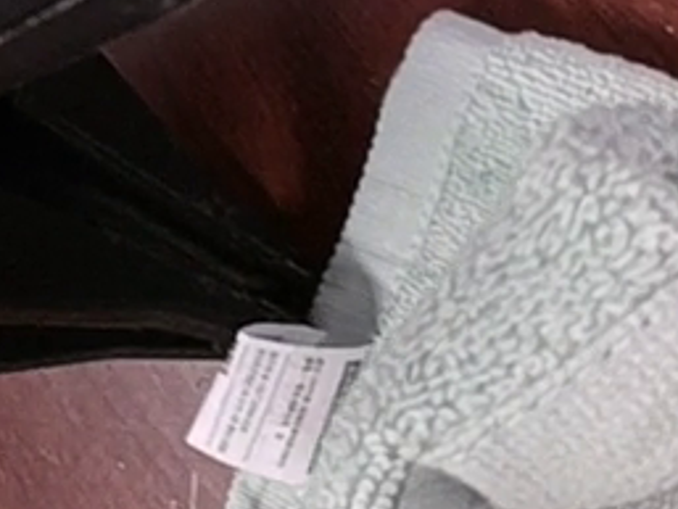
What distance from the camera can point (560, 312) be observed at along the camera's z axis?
7.6 cm

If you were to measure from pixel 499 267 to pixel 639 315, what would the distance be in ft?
0.048

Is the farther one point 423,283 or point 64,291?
point 423,283

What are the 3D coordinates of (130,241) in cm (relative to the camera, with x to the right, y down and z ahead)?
(-3.2, -0.2, 13.6)

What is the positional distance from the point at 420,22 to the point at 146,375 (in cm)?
10.0

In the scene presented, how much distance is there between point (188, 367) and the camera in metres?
0.194

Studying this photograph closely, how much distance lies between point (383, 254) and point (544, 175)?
0.075 metres

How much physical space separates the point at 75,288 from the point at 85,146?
0.074ft

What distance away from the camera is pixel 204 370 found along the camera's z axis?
0.630ft

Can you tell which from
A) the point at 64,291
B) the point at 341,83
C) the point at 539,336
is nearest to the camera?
the point at 539,336

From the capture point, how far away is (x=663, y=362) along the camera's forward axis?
0.249 feet

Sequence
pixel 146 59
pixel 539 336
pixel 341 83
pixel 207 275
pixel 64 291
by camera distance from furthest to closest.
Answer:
1. pixel 146 59
2. pixel 341 83
3. pixel 207 275
4. pixel 64 291
5. pixel 539 336

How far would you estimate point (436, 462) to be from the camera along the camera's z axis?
8.4cm

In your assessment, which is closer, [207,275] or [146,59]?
[207,275]

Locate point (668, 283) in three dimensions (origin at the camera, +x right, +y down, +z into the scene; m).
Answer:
(0.028, 0.003, 0.072)

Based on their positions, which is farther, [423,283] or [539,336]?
[423,283]

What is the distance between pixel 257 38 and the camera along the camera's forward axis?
0.589 feet

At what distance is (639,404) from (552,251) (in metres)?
0.017

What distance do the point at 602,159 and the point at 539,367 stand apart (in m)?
0.019

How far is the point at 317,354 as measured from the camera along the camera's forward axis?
0.152m

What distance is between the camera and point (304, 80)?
174 millimetres

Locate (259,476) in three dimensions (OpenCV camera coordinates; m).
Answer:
(-0.014, 0.039, 0.154)

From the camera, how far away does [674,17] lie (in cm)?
13.8
